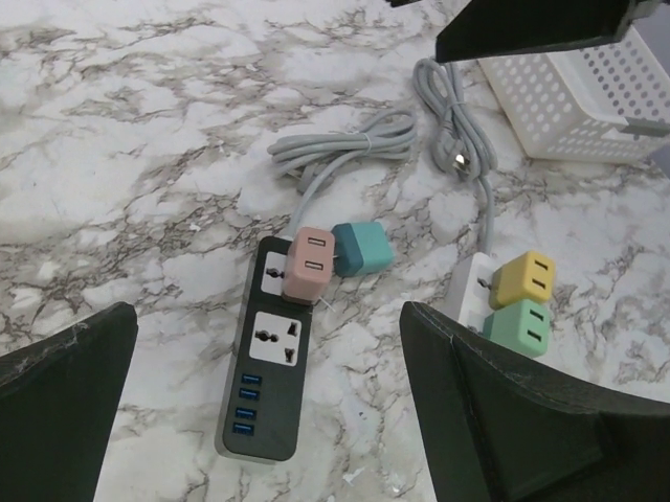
| nearest to tool tip (the pink plug @ (311, 251) vs the yellow plug @ (523, 277)) | The pink plug |
| the black power strip @ (259, 428) horizontal offset from tool tip | 1.4 centimetres left |
| the green plug @ (517, 324) sideways distance from gripper | 17.4 centimetres right |
| remaining fingertip advance to the green plug @ (517, 324) | 9.2 centimetres |
| side shift to align with the white power strip @ (468, 309) | 15.6 centimetres right |
